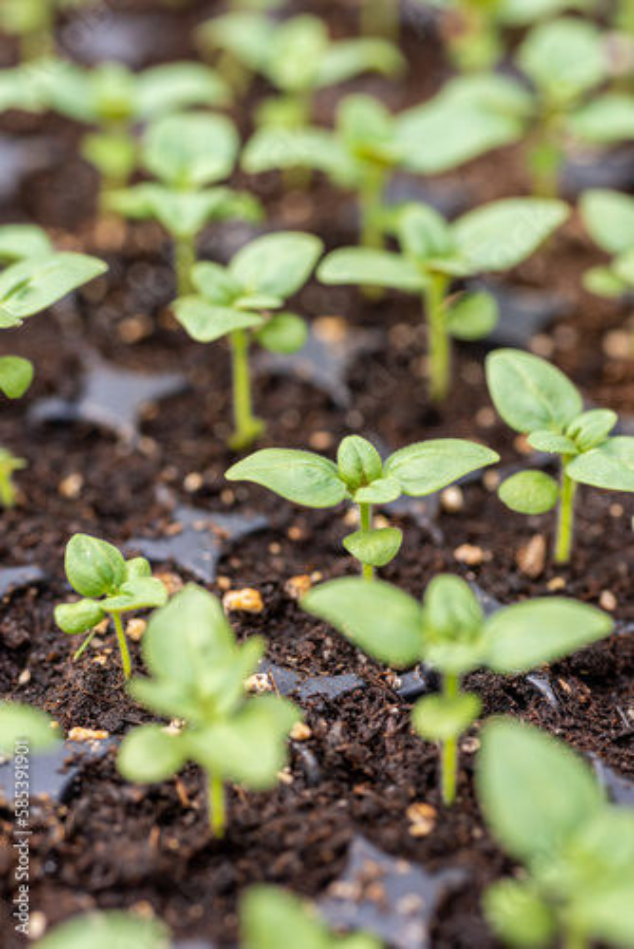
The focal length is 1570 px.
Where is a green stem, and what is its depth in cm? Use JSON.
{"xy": [450, 746], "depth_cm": 22.9}
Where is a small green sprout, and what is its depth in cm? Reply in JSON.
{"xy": [454, 644], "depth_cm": 21.9}
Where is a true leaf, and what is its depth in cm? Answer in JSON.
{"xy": [293, 477], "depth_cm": 24.8}
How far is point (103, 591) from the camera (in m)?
0.247
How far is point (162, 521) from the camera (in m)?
0.294
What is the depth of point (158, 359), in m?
0.348
